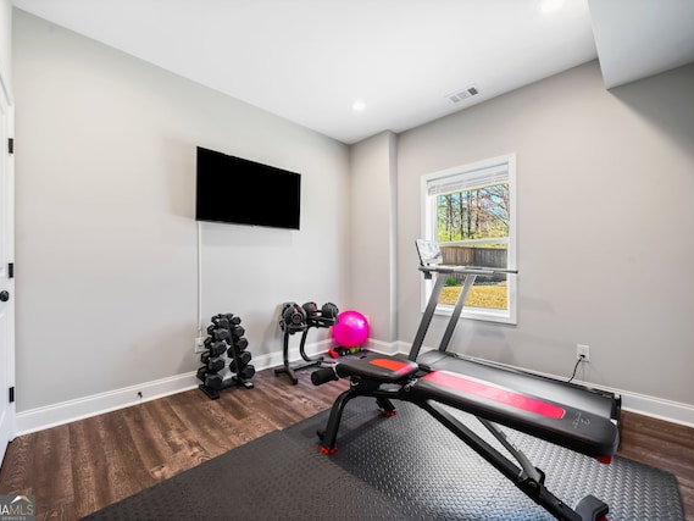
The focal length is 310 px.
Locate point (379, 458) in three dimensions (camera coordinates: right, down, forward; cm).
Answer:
(19, 113, 175)

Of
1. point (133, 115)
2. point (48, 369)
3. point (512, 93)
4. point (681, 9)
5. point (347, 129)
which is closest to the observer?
point (681, 9)

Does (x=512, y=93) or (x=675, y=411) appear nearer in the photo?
(x=675, y=411)

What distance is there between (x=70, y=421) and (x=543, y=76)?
15.1 feet

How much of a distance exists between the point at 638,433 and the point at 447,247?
2.13 metres

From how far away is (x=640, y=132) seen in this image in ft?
7.58

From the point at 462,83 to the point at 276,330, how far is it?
3069mm

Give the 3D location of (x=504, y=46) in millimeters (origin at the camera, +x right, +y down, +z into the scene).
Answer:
(1206, -1635, 2353)

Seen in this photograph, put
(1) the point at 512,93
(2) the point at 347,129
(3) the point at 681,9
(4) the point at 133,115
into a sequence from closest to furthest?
1. (3) the point at 681,9
2. (4) the point at 133,115
3. (1) the point at 512,93
4. (2) the point at 347,129

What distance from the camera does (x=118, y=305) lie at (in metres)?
2.38

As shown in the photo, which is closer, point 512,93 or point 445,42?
point 445,42

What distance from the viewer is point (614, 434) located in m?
1.14

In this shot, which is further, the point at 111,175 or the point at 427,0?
the point at 111,175

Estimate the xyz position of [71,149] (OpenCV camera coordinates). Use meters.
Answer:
(-1.96, -0.79, 2.20)

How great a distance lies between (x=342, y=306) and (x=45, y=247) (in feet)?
9.58

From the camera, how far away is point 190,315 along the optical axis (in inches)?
108

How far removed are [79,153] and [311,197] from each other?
2141 millimetres

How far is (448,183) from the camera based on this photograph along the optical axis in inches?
136

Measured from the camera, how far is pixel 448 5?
1983 mm

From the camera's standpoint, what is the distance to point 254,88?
2920mm

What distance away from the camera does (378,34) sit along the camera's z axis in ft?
7.31

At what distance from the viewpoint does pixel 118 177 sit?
239 cm

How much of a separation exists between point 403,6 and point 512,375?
2855 millimetres
